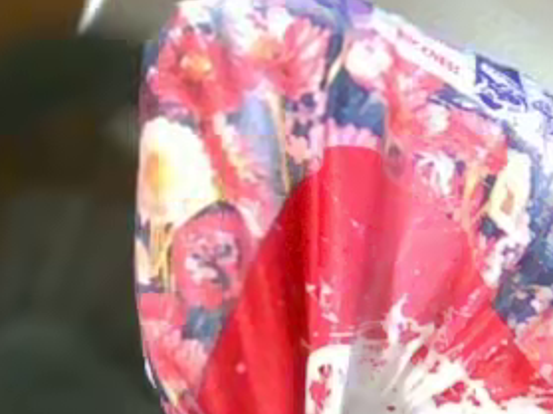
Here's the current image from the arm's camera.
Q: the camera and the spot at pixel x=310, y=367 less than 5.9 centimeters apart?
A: no
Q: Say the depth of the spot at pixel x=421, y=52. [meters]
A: about 0.095 meters
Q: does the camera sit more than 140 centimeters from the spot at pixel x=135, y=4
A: no
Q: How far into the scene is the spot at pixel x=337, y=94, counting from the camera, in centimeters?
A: about 8.7 centimeters
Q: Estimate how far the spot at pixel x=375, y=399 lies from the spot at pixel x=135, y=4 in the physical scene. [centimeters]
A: about 59.9 centimeters
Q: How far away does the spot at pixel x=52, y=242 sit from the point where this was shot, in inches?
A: about 17.3 inches
